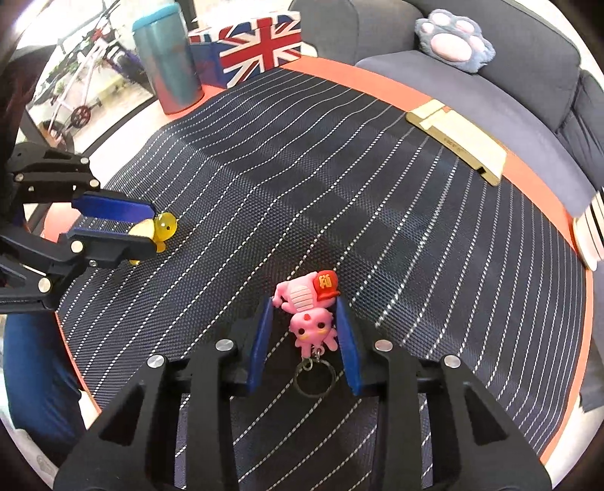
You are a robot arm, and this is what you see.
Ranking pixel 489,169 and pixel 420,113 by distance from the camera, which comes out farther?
pixel 420,113
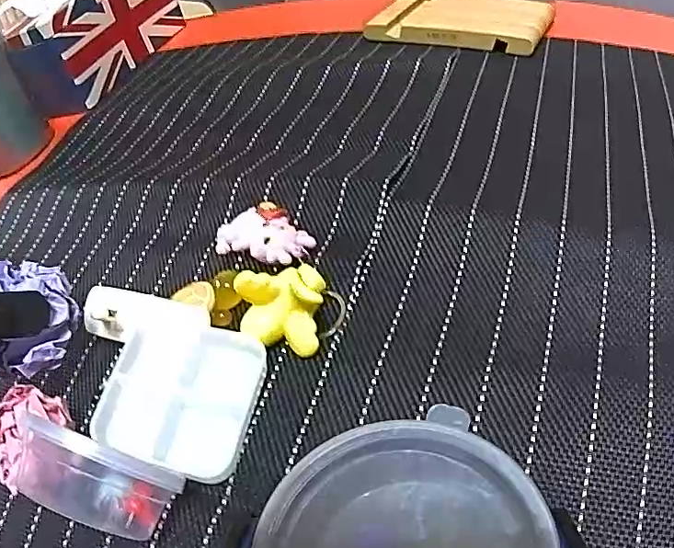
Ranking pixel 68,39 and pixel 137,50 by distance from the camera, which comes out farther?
pixel 137,50
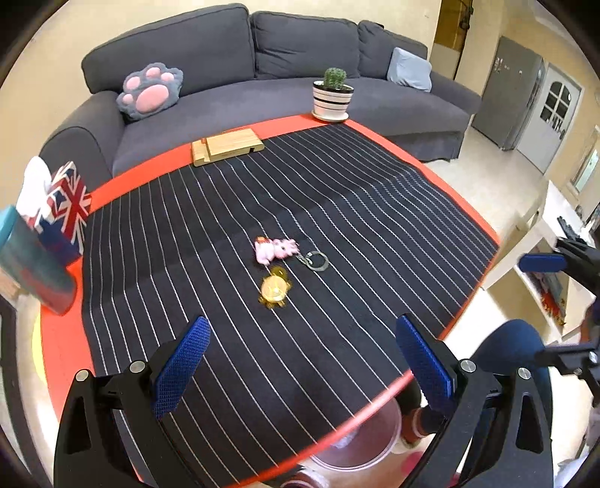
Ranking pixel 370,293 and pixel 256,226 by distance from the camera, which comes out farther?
pixel 256,226
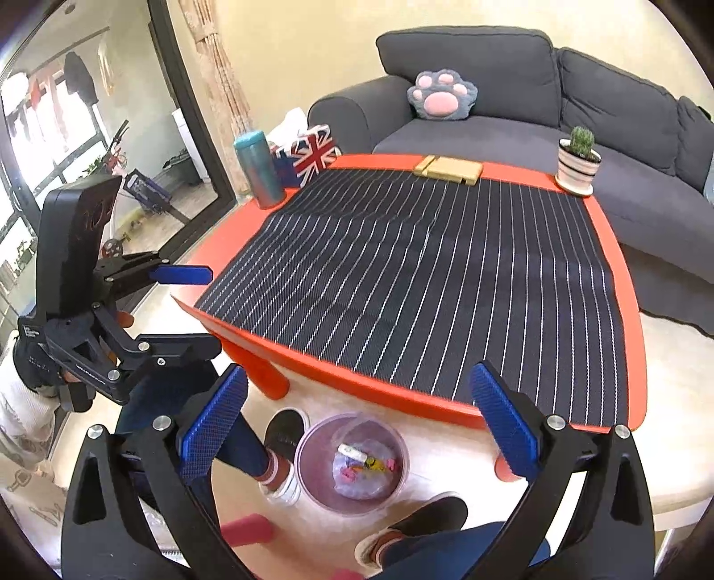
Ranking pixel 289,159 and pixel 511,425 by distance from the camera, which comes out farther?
pixel 289,159
